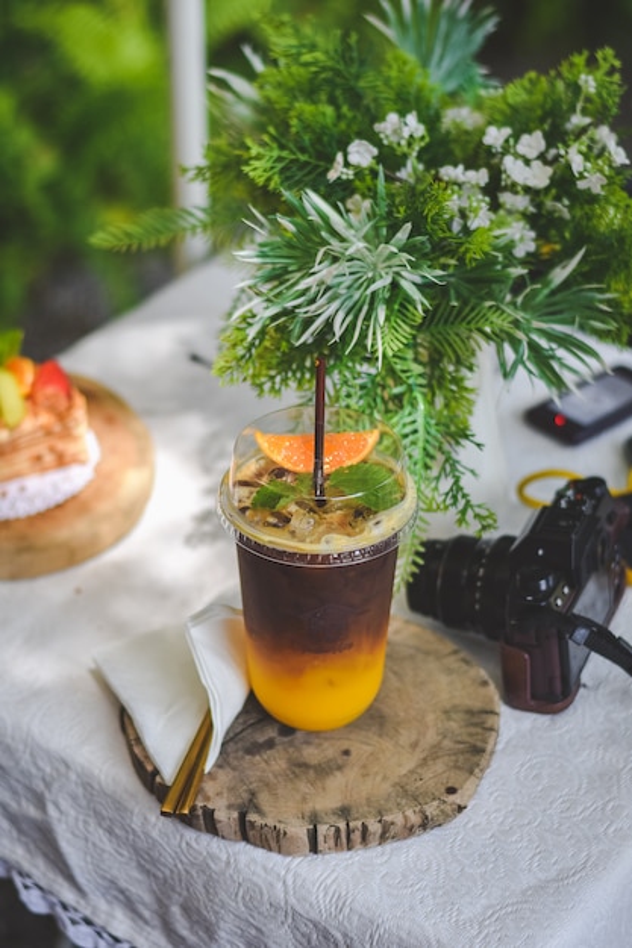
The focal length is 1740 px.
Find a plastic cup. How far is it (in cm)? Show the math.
Pixel: (316, 571)
Opposite edges: (312, 411), (316, 729)
Span in the image = √((316 − 312)² + (729 − 411)²) = 318 px
True span ≈ 15.6 cm
Depth = focal length × true span / span in the image = 1740 × 15.6 / 318 = 85.4 cm
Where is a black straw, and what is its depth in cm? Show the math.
Pixel: (319, 432)
Opposite edges: (319, 503), (320, 356)
Span in the image = √((320 − 319)² + (503 − 356)²) = 147 px
True span ≈ 7.1 cm
Depth = focal length × true span / span in the image = 1740 × 7.1 / 147 = 84.0 cm
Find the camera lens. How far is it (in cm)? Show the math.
Pixel: (464, 583)
Opposite edges: (408, 586), (508, 582)
Span in the image = √((508 − 408)² + (586 − 582)²) = 100 px
True span ≈ 5.4 cm
Depth = focal length × true span / span in the image = 1740 × 5.4 / 100 = 94.0 cm
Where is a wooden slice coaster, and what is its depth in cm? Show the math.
Pixel: (353, 760)
Opposite edges: (181, 818), (496, 709)
Span in the image = √((496 − 181)² + (818 − 709)²) = 333 px
True span ≈ 16.9 cm
Depth = focal length × true span / span in the image = 1740 × 16.9 / 333 = 88.3 cm
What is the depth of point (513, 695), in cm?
92.2
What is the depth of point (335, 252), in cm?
87.3
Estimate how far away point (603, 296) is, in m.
0.934
